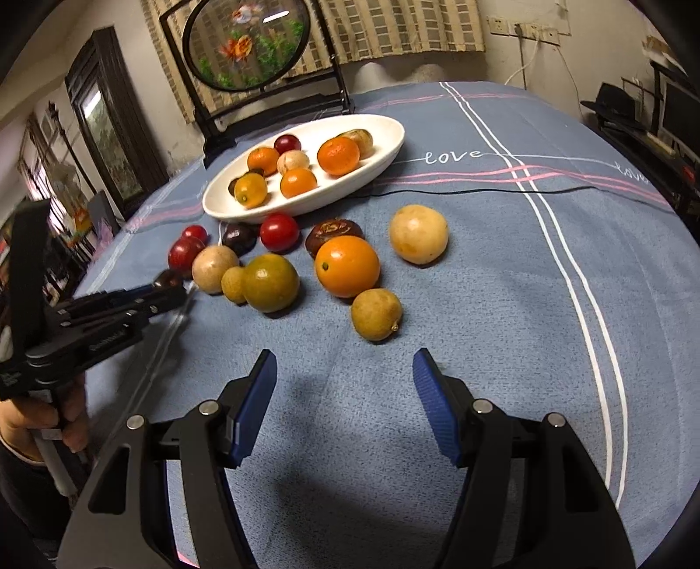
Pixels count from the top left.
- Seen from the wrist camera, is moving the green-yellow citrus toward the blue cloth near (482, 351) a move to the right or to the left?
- right
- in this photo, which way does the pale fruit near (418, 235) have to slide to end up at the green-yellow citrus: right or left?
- left
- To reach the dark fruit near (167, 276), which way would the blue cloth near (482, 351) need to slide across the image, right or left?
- left
